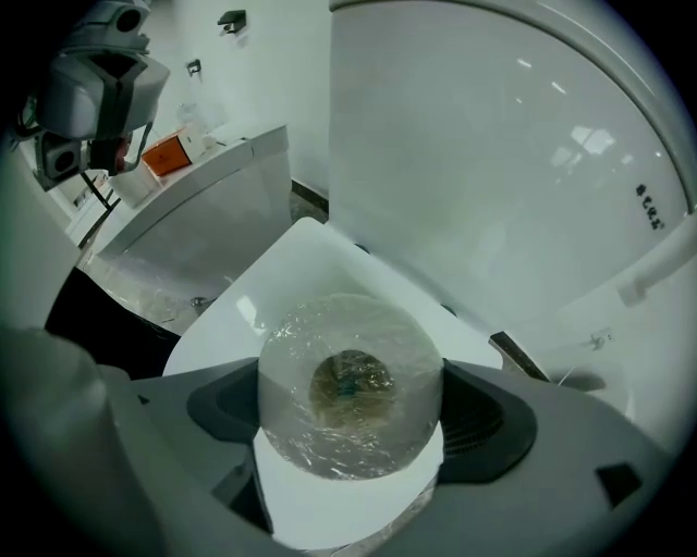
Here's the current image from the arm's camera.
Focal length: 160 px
**Question:** Distance to the spot at pixel 277,182 exceeds distance to the spot at pixel 387,271 by how much? Round it. Say it as you would aloud.
**Answer:** twenty-five centimetres

**Question:** Compare the depth of the spot at pixel 359,195 and the spot at pixel 236,235. Which is farther?
**Answer:** the spot at pixel 236,235

**Question:** Quick one: depth of the spot at pixel 300,138? Round it. Say it as you would aloud.
**Answer:** sixty-two centimetres

**Question:** Please tell me the depth of the spot at pixel 288,262 as seen from the camera. Round it. Say it as you would aloud.
**Answer:** twenty-one centimetres

**Question:** What distance separates the spot at pixel 488,306 from the camera? Round it. Say it as you would aloud.
**Answer:** eighteen centimetres

